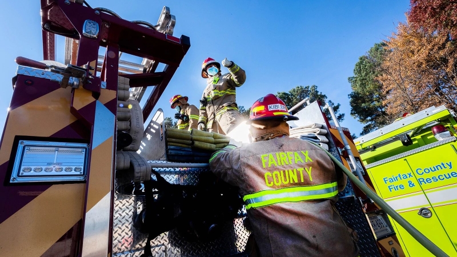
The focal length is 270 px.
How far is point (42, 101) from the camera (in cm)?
108.3
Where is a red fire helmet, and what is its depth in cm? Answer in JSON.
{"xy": [269, 109], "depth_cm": 188.2}
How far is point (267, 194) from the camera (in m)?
1.51
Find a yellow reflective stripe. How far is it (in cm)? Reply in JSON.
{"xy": [291, 195], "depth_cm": 151.1}
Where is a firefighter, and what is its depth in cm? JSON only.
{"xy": [220, 96], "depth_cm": 358.9}
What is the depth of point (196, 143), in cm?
187.9
